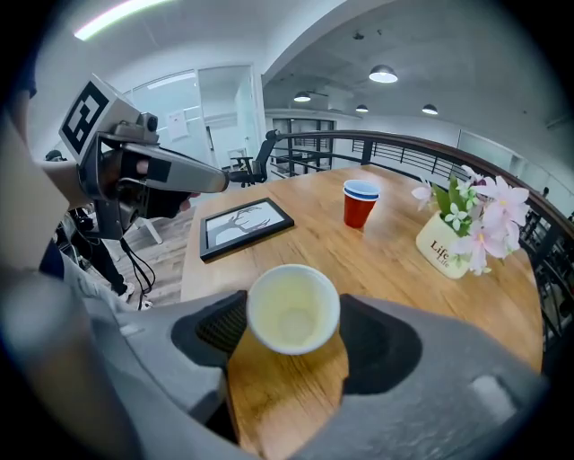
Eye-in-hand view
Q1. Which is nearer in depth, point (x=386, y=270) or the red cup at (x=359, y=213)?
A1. point (x=386, y=270)

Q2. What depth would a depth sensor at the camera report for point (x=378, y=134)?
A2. about 28.5 inches

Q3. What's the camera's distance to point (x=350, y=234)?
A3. about 10.8 inches

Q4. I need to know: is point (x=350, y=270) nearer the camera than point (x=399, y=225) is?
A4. yes

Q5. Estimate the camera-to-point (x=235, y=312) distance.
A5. about 2.9 inches

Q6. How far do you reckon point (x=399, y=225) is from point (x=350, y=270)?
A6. about 8.1 inches

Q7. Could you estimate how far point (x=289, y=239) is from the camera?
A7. about 10.9 inches

